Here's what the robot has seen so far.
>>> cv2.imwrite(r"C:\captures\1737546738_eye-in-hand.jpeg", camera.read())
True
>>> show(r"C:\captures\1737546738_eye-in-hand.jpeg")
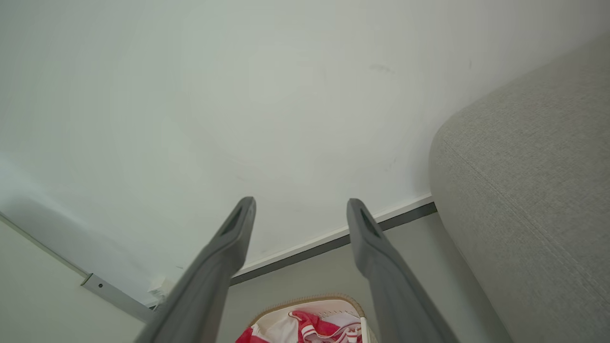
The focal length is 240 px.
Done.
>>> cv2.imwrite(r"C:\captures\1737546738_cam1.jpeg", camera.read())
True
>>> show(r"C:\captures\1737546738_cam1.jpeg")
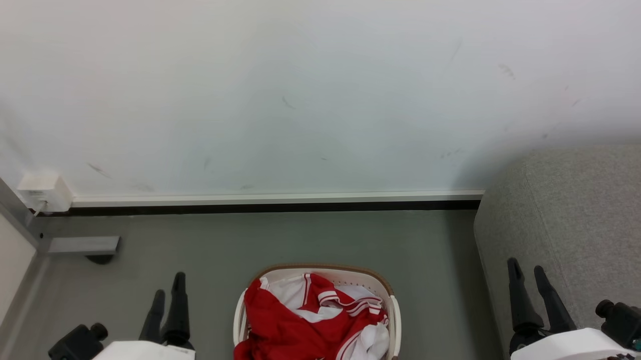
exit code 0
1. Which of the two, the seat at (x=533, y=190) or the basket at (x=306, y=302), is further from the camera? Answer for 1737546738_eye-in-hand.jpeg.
basket
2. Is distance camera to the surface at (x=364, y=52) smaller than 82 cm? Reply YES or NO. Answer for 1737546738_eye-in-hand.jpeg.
YES
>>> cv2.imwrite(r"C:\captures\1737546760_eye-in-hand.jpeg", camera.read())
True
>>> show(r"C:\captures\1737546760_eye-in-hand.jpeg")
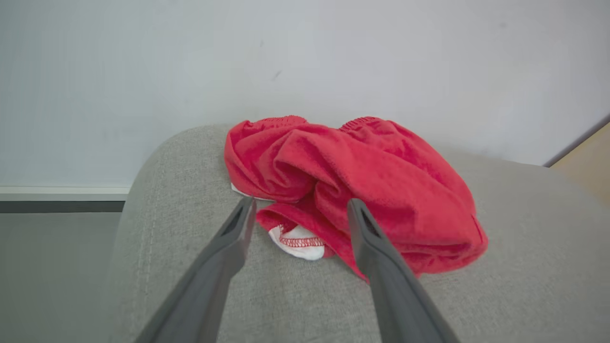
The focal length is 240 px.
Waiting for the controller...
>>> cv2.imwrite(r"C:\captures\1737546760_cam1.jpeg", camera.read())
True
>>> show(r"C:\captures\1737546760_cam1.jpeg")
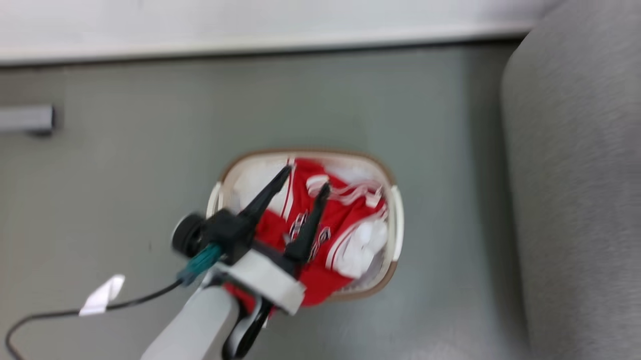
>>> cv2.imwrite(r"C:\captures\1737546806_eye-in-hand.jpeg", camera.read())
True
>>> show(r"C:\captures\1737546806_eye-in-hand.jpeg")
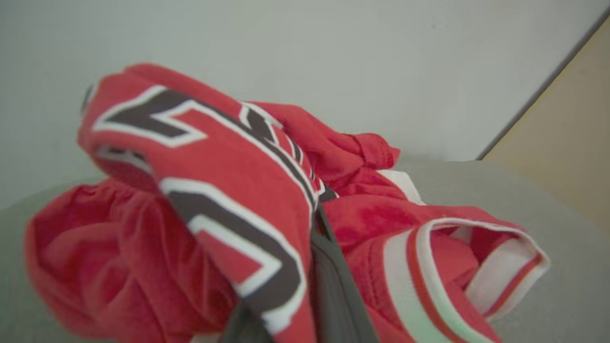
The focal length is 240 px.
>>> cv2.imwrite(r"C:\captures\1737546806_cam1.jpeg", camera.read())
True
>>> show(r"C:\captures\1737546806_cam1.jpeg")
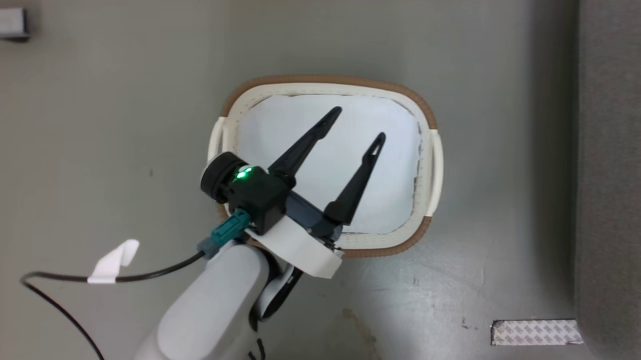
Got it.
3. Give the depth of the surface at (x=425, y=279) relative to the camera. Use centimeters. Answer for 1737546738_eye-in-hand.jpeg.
54.7
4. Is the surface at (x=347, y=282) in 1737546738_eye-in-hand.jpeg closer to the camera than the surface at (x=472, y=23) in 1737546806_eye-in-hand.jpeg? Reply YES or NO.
NO
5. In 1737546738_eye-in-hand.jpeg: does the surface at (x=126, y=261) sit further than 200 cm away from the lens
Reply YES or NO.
NO
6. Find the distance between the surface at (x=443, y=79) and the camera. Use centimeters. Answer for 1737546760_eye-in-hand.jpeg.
41.7
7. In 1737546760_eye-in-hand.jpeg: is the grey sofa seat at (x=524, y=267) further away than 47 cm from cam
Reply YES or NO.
NO
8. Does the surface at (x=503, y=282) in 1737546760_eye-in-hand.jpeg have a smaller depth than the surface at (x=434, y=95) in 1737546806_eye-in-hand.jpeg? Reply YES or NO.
YES
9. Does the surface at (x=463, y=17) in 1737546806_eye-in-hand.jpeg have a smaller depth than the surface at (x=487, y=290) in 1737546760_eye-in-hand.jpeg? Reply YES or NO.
NO
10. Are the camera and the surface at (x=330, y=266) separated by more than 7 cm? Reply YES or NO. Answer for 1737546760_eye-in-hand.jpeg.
YES
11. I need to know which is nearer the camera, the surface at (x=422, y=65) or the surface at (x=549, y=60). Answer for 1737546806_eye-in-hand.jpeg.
surface at (x=422, y=65)
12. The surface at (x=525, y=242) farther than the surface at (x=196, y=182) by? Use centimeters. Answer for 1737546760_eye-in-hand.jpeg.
3.0
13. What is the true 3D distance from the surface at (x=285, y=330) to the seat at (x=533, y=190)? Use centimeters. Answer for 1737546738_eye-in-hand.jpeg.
54.6
